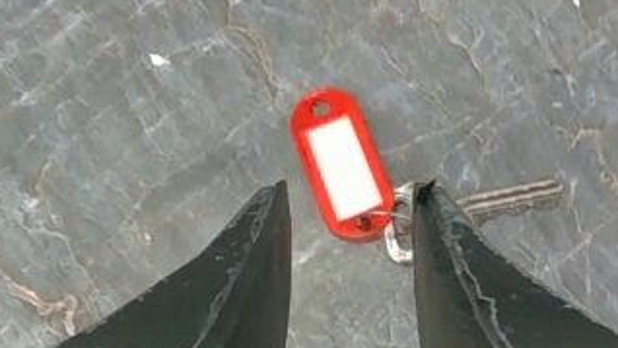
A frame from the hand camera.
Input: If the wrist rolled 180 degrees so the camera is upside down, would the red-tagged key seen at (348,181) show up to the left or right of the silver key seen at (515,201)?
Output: right
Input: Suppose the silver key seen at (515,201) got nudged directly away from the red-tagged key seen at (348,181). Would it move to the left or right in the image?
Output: right
